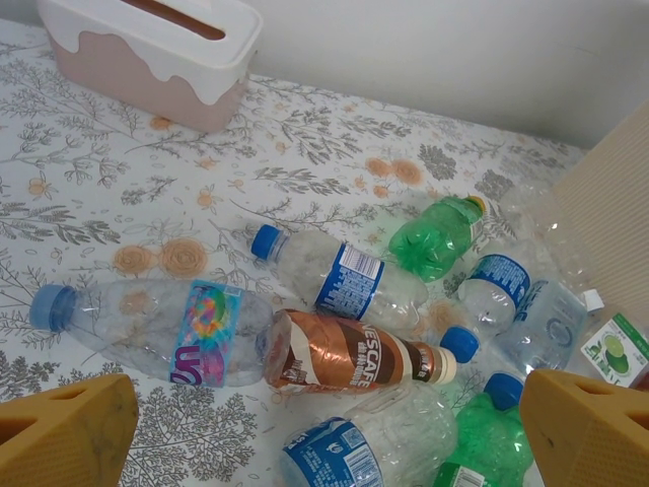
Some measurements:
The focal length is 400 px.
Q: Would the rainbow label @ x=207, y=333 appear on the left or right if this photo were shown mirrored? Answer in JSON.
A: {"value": "right"}
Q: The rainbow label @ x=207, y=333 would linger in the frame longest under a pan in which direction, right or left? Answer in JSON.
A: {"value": "left"}
